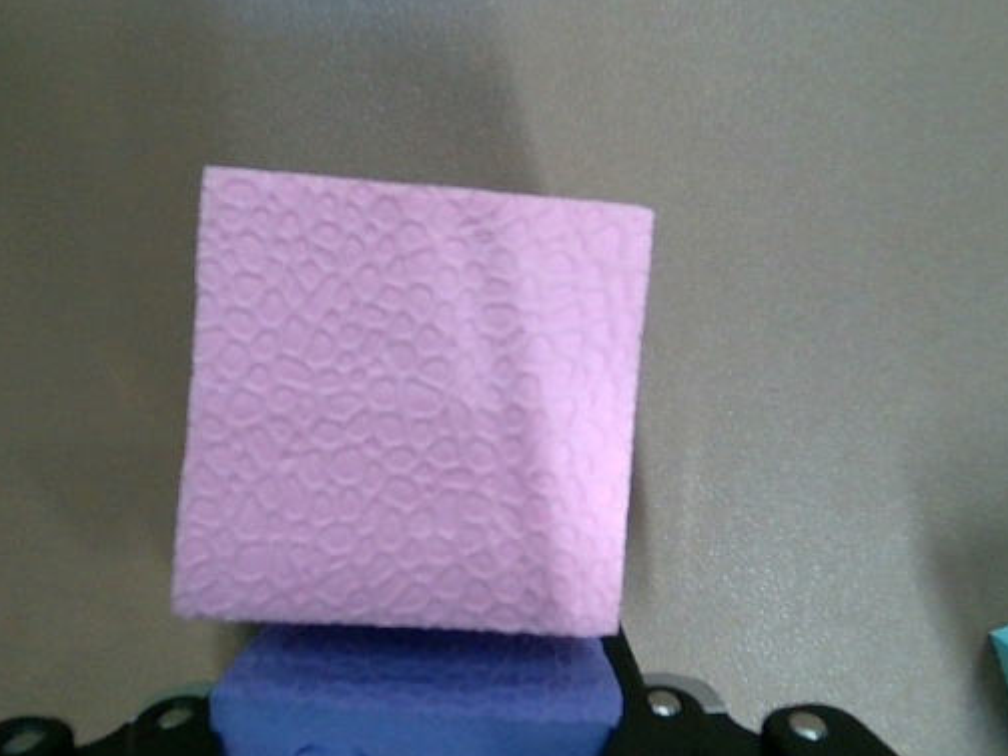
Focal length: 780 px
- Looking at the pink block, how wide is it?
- It's about 5.6 cm across.
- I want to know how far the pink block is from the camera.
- That's 9.8 cm.
